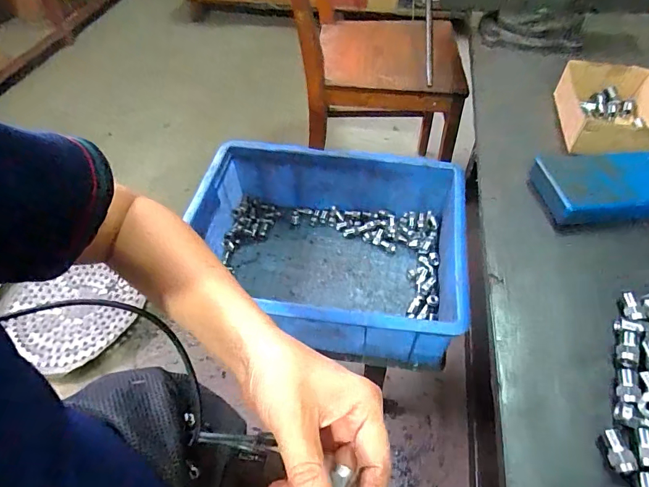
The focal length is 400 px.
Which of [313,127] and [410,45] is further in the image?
[313,127]

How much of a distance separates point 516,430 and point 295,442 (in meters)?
0.203

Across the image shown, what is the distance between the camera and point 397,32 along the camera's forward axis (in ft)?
3.227

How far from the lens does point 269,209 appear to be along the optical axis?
76.5 centimetres

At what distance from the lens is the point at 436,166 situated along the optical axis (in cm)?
63.6

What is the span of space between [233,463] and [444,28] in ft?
3.679

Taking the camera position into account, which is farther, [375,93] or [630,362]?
[375,93]

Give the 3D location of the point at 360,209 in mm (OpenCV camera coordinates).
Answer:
(65, -62, 728)

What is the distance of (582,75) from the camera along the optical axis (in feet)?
1.921

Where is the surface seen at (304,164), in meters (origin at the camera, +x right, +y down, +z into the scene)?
(-0.034, -0.136, 0.691)

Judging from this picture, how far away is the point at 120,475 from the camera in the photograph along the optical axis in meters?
0.304

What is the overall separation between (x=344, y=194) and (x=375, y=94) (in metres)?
0.332

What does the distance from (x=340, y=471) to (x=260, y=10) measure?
243.4 centimetres

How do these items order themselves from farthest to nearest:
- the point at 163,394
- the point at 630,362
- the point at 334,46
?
1. the point at 334,46
2. the point at 163,394
3. the point at 630,362

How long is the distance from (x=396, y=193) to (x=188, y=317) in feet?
1.501

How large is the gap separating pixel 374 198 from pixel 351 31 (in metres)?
0.604

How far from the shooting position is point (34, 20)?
2.006 m

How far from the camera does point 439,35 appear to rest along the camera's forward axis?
109.1 centimetres

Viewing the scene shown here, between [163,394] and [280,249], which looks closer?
[163,394]

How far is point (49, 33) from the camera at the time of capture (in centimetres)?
207.5

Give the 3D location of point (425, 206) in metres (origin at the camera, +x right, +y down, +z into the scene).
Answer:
(0.174, -0.065, 0.687)

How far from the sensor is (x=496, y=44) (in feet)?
2.377

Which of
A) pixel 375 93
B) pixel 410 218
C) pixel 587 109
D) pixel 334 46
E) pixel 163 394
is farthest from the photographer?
pixel 334 46
